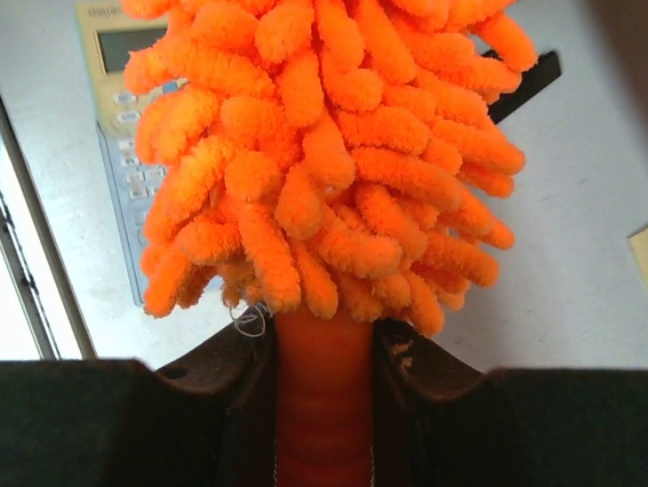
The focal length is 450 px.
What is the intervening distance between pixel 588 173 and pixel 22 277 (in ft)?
1.206

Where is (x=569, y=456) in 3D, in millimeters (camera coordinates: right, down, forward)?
(17, 15, 31)

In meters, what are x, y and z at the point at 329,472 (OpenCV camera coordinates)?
(0.001, 0.054, 0.106)

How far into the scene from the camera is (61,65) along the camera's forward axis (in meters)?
0.243

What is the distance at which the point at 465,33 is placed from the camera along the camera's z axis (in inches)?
4.03

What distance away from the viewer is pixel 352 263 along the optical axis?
9.3 centimetres

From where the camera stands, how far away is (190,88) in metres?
0.091

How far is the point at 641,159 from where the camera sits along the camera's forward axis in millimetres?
337

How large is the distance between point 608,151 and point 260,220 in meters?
0.332

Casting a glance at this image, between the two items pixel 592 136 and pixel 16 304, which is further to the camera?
pixel 592 136

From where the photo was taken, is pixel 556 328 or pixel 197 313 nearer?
pixel 197 313

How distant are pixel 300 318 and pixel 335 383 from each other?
17 mm

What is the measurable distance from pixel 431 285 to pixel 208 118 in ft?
0.217

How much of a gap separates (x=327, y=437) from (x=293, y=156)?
0.212ft

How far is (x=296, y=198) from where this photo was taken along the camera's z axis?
0.088 m

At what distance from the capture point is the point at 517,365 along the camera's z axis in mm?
306

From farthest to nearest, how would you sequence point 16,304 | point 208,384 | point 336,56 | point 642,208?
point 642,208, point 16,304, point 336,56, point 208,384

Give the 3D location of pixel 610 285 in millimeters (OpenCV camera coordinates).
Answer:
(211, 31, 327)

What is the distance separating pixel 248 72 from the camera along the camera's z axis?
8.8cm

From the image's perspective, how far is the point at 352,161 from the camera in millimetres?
90

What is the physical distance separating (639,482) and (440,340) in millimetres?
272

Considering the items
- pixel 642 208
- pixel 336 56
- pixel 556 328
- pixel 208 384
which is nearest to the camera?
pixel 208 384

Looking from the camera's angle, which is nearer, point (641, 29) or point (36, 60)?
point (36, 60)
